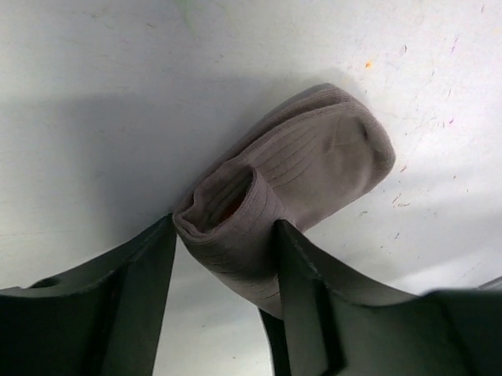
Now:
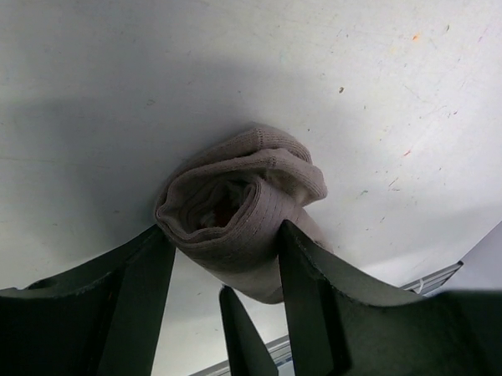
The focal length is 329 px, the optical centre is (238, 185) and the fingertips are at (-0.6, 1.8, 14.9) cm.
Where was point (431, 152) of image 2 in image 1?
[435, 163]
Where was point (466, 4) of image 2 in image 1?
[420, 23]
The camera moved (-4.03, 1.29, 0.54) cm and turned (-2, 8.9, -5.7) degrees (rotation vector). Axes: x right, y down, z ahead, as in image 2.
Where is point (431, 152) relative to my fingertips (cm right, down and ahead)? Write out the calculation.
In image 1: (435, 163)
Lens distortion: small
With the camera's turn undone = (435, 163) rotated by (2, -8.9, 5.7) degrees = (373, 169)
Shift in x = 373 - 431 = -58 px
Pixels from centre = 373 - 238 = 135 px
Depth = (focal length × move right - pixels from centre × move ahead) / shift = (329 × (-4.03) - 135 × 0.54) / (-58) = (-1325.87 - 72.9) / (-58) = -1398.77 / (-58) = 24.1 cm
Right of the camera ≈ 14.3 cm
Down from the camera ≈ -2.5 cm
Offset = (right, down, depth) - fingertips = (14.3, -2.5, 24.1) - (-0.6, 1.8, 14.9) = (14.9, -4.3, 9.2) cm
If I closed now, would that point be between the fingertips? no
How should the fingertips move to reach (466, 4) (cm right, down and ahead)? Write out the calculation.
In image 1: (420, 23)
Lens distortion: small
With the camera's turn undone = (420, 23) rotated by (2, -8.9, 5.7) degrees = (375, 36)
Shift in x = 375 - 466 = -91 px
Pixels from centre = 375 - 238 = 137 px
Depth = (focal length × move right - pixels from centre × move ahead) / shift = (329 × (-4.03) - 137 × 0.54) / (-91) = (-1325.87 - 73.98) / (-91) = -1399.85 / (-91) = 15.4 cm
Right of the camera ≈ 10.9 cm
Down from the camera ≈ -8.6 cm
Offset = (right, down, depth) - fingertips = (10.9, -8.6, 15.4) - (-0.6, 1.8, 14.9) = (11.5, -10.4, 0.5) cm
If I closed now, would that point be between the fingertips? no
